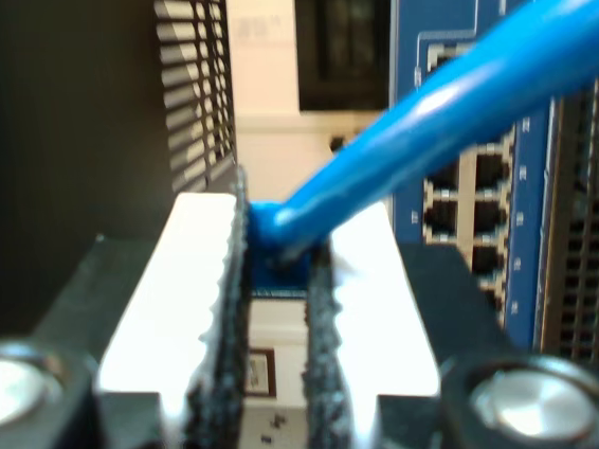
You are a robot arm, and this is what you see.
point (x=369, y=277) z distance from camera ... 87 millimeters
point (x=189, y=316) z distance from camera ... 78 millimeters
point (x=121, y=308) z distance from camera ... 79 millimeters
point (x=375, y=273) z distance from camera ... 88 millimeters
